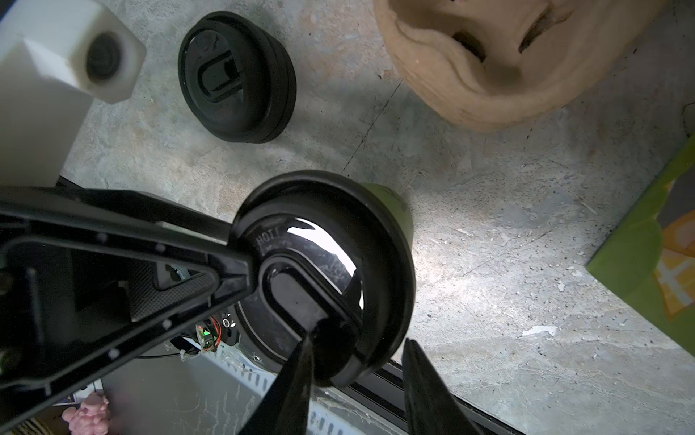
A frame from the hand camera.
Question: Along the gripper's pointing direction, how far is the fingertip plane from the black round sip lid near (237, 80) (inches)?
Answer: 5.6 inches.

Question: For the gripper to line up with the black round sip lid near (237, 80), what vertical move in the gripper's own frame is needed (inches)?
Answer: Up 3.5 inches.

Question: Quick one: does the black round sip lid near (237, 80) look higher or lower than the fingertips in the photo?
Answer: Higher.

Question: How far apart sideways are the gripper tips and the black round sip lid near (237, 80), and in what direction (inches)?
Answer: Left 3.4 inches.

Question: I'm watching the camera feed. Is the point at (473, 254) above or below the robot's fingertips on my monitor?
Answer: Above.

